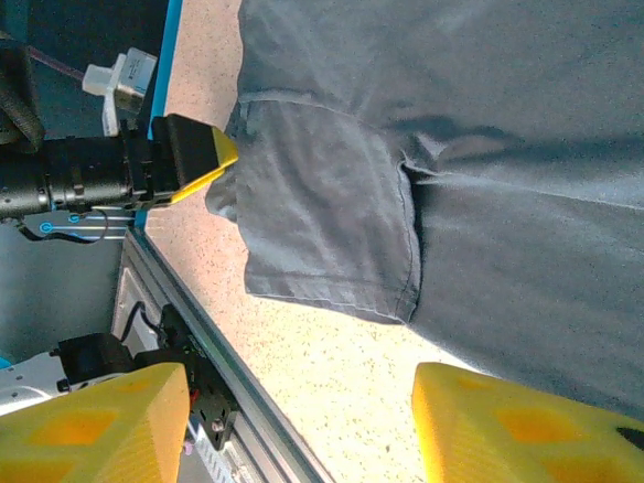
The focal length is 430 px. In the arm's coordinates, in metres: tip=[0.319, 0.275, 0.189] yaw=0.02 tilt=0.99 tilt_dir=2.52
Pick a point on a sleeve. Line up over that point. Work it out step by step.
Sleeve: at (324, 218)
Going straight down, the gripper lands at: (586, 309)
Gap right in the image ≈ -0.182 m
Gap up in the image ≈ 0.055 m
Image right, in the arm's axes = (cos(yaw), sin(yaw)) = (cos(0.02), sin(0.02)) = (1.000, 0.020)
Image up, in the arm's axes = (-sin(yaw), cos(yaw)) = (-0.020, 1.000)
Move = gap right × image right + gap up × image up = -0.182 × (1.000, 0.020) + 0.055 × (-0.020, 1.000) = (-0.183, 0.051) m
New position = tip + move = (0.319, 0.275) + (-0.183, 0.051) = (0.136, 0.326) m
Distance to move = √((-0.183)² + 0.051²) = 0.190 m
Already lined up (within 0.02 m)? 0.190 ≥ 0.02, so no
